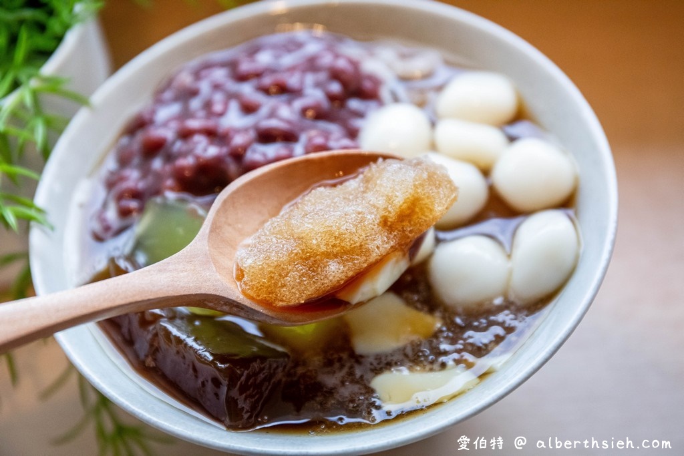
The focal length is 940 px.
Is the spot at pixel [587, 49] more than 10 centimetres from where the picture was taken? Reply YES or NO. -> YES
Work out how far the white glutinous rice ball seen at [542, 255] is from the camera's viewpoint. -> 20.9 centimetres
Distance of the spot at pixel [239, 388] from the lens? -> 19.4 centimetres
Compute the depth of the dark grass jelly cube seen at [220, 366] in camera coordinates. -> 19.3 centimetres
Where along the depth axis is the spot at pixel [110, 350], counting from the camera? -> 21.1 centimetres
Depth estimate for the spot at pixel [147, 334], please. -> 20.5 centimetres
